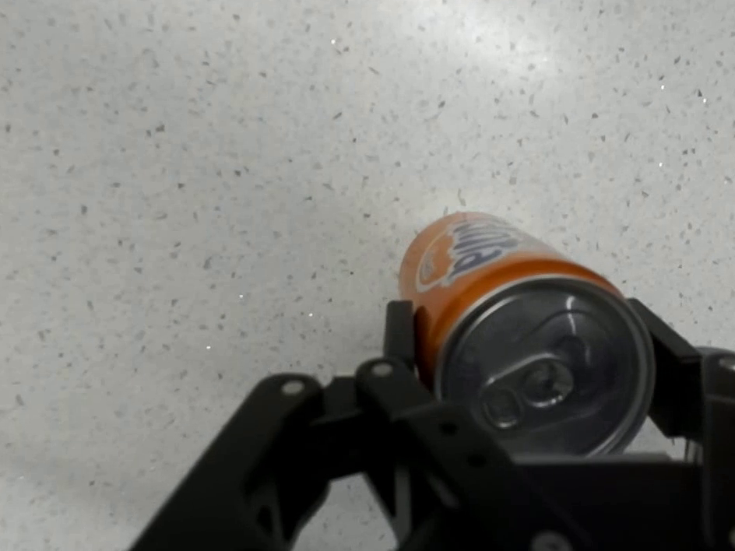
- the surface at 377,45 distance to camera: 215 mm
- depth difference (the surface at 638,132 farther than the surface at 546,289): 91 mm
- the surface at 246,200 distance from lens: 224 mm
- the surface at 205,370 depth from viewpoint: 237 mm
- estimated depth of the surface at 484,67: 219 mm
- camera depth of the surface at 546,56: 220 mm
